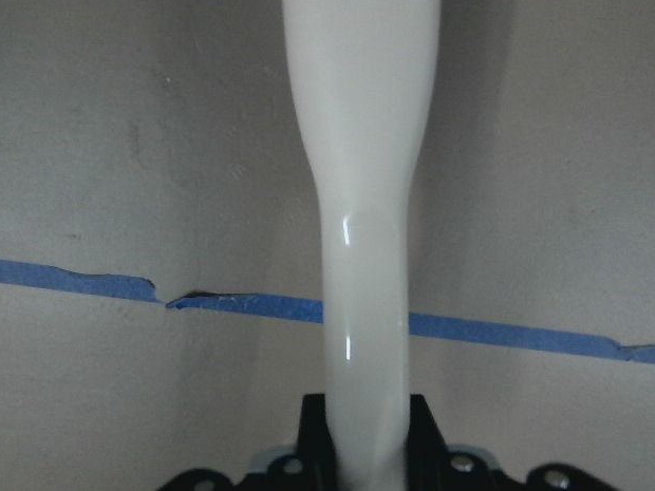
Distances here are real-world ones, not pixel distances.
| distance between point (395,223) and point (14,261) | 16 cm |
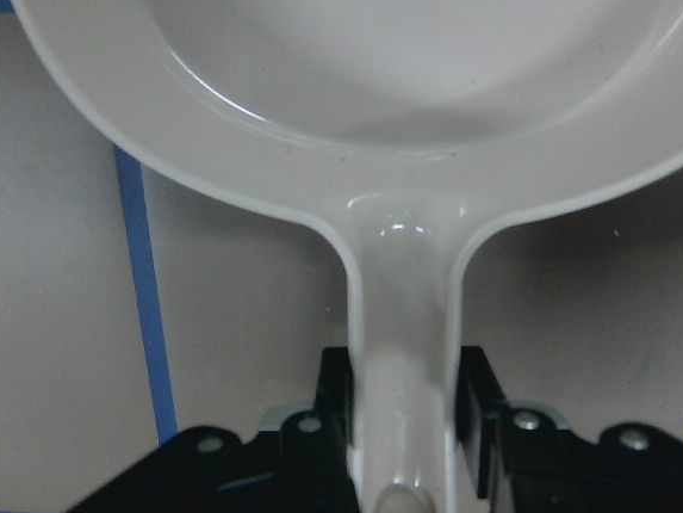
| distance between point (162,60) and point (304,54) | 4 cm |
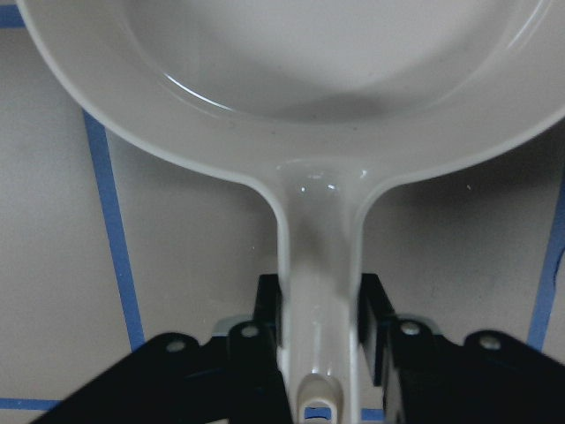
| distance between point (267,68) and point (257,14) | 2 cm |
